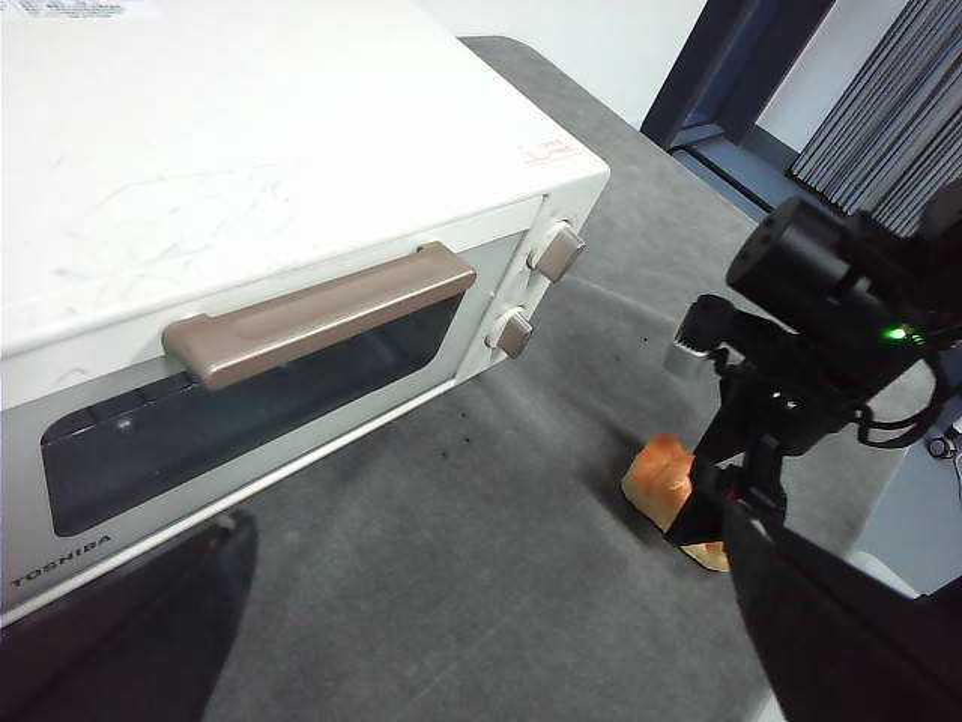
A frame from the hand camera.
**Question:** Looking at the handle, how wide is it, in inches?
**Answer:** 1.0

